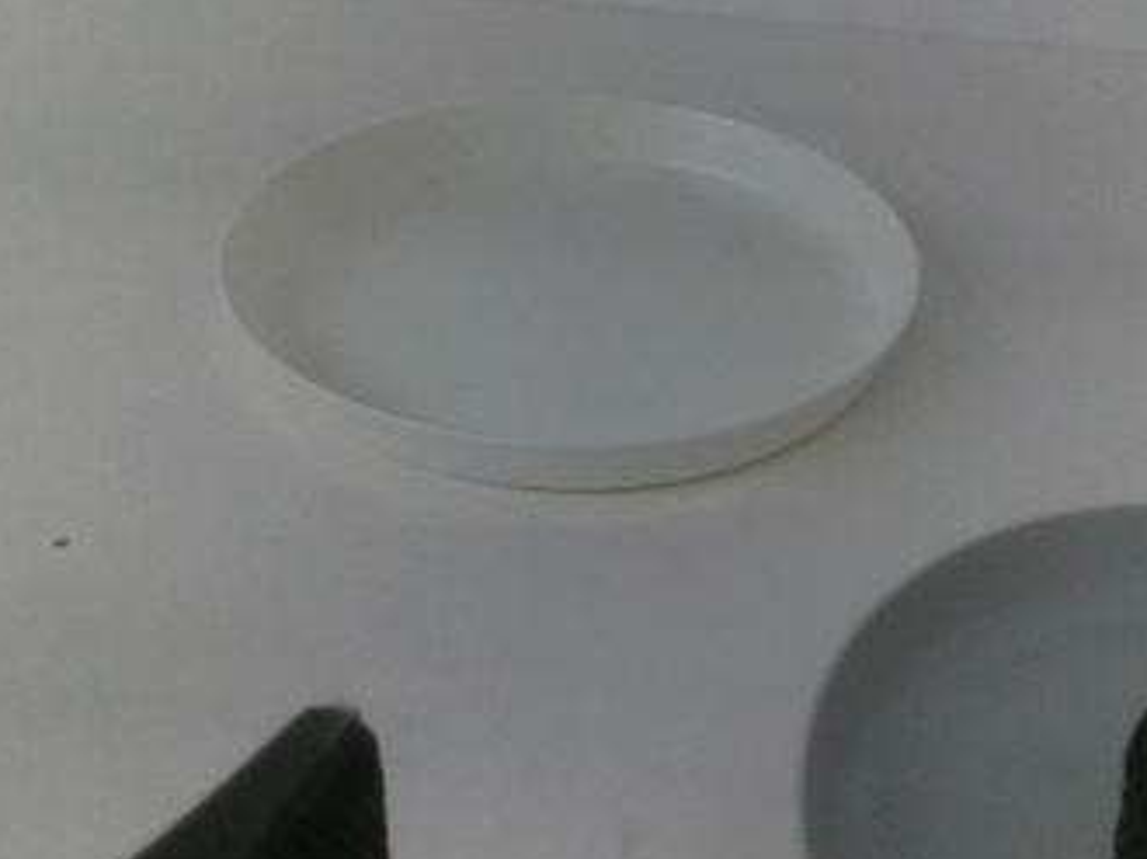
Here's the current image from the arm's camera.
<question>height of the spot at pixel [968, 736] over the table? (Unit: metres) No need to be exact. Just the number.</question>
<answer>0.00</answer>
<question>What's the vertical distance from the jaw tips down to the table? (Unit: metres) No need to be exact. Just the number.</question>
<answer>0.13</answer>
